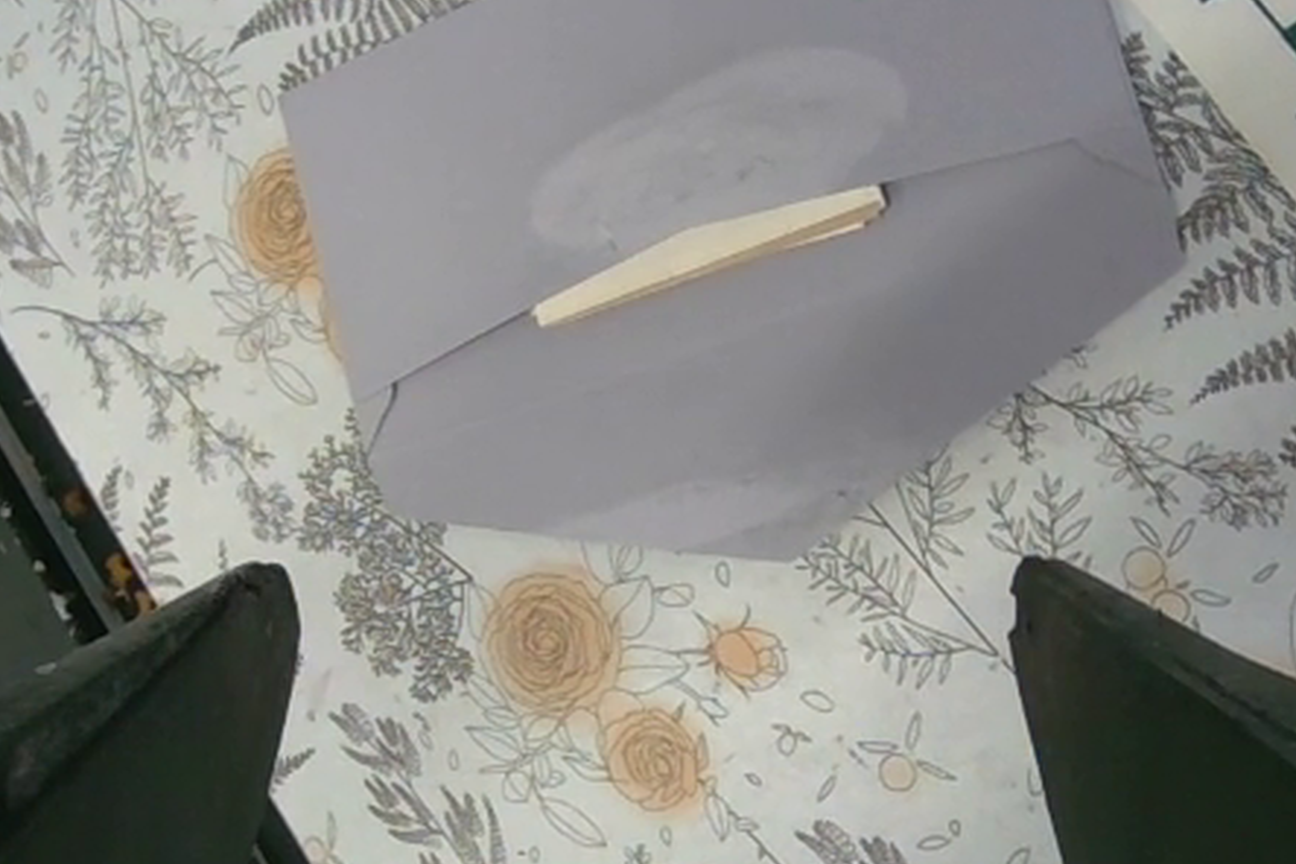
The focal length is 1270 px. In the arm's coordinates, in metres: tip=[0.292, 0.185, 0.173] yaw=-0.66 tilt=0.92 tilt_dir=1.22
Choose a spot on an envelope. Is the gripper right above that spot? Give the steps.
Envelope: pixel (839, 30)
Spot straight below the gripper: (915, 496)
Error right in the image ≈ -0.018 m
Error up in the image ≈ 0.114 m
Image right, in the arm's axes = (cos(yaw), sin(yaw)) = (cos(-0.66), sin(-0.66)) = (0.790, -0.613)
Image up, in the arm's axes = (-sin(yaw), cos(yaw)) = (0.613, 0.790)
Move = error right × image right + error up × image up = -0.018 × (0.790, -0.613) + 0.114 × (0.613, 0.790) = (0.056, 0.101) m
New position = tip + move = (0.292, 0.185) + (0.056, 0.101) = (0.348, 0.286) m
Distance to move = √(0.056² + 0.101²) = 0.115 m
Lined up (within 0.02 m)? 0.115 ≥ 0.02, so no
